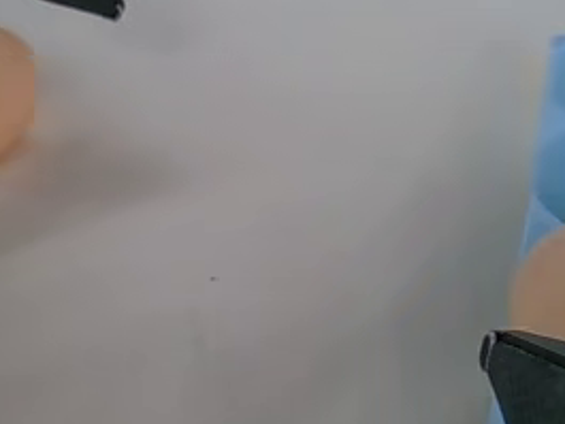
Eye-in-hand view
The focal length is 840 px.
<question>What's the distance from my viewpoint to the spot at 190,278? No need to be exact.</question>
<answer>24 centimeters or so.</answer>
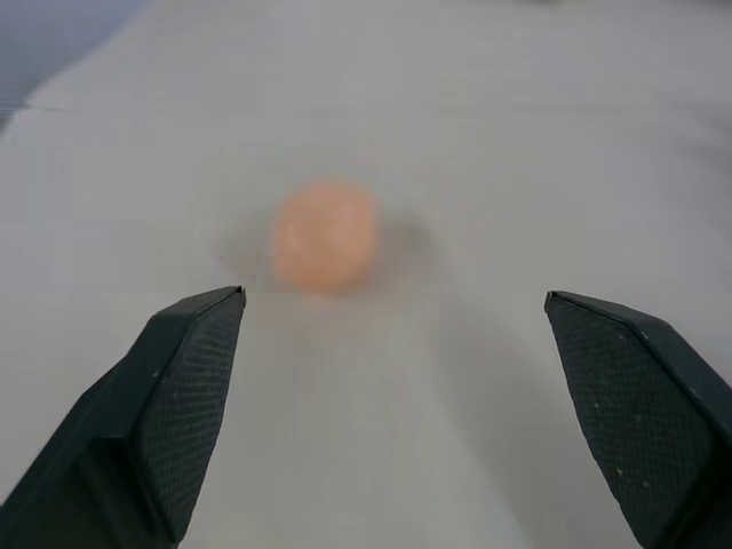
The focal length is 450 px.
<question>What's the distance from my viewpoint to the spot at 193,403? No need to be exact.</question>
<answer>7 centimeters or so.</answer>
